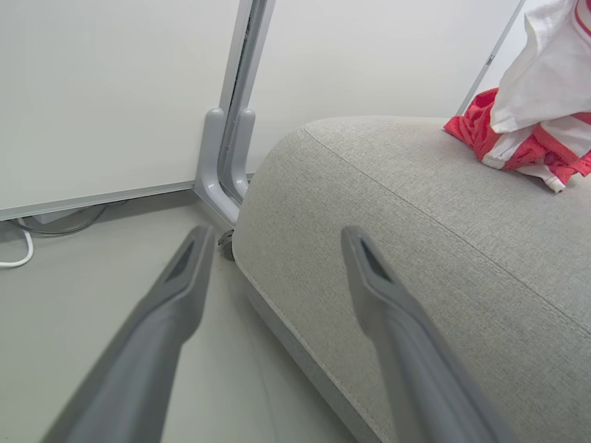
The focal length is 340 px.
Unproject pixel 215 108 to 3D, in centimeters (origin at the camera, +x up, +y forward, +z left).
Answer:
(21.7, 64.5, 15.2)

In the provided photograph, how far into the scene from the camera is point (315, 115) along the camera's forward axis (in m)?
0.845

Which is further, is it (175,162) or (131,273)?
(175,162)

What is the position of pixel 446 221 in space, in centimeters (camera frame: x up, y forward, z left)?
(0.0, 30.6, -13.5)

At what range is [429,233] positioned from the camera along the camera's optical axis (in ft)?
1.000

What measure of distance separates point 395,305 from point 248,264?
415 millimetres

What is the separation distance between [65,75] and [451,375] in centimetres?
56.5

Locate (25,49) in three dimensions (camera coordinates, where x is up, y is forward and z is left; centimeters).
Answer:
(21.6, 40.1, 33.8)

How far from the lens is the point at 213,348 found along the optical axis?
51.5 centimetres

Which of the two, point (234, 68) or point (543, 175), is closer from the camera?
point (543, 175)

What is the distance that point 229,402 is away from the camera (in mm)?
461

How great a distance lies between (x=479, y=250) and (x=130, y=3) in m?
0.524

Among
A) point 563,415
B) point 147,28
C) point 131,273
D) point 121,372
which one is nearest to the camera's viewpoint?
point 121,372

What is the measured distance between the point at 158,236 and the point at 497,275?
586 mm

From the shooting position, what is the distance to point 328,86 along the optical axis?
31.89 inches

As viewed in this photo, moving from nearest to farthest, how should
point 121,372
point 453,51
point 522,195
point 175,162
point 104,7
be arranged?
point 121,372
point 522,195
point 104,7
point 175,162
point 453,51

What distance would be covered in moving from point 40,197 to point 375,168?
1.702 feet

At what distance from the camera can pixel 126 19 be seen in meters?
0.456

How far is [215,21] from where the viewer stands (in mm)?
542

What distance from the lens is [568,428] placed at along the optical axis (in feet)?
0.765

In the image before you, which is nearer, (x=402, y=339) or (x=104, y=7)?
(x=402, y=339)

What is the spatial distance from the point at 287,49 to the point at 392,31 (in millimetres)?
332

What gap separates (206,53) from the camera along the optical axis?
1.855ft
